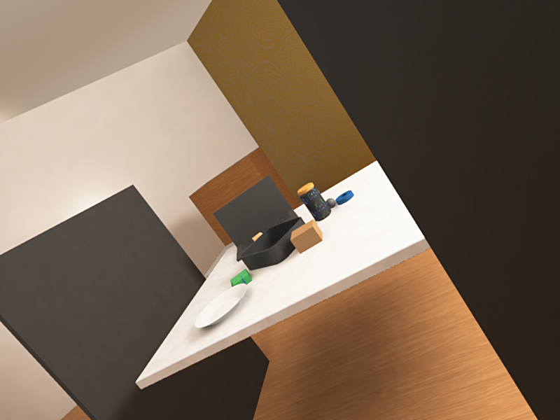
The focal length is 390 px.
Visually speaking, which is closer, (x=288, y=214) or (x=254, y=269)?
(x=254, y=269)

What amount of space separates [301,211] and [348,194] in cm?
34.3

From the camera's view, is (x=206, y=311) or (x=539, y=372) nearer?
(x=539, y=372)

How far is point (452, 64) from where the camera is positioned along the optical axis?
0.247 metres

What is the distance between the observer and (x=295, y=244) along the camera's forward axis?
4.112 feet

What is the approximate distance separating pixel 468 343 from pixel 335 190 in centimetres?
78.4

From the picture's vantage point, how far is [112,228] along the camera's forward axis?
5.593 ft

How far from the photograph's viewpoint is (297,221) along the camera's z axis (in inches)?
56.76

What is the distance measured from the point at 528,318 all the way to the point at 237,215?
1596mm

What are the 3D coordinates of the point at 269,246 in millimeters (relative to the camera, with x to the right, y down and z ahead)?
(-43, 142, 1546)

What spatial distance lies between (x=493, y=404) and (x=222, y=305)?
34.87 inches

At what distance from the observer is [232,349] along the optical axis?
1979 mm

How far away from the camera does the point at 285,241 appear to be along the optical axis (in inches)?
51.94

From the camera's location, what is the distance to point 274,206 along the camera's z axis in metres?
1.846

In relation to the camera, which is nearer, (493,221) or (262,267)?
(493,221)

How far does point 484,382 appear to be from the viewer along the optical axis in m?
1.280

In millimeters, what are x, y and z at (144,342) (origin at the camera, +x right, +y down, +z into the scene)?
(-531, 520, 1538)
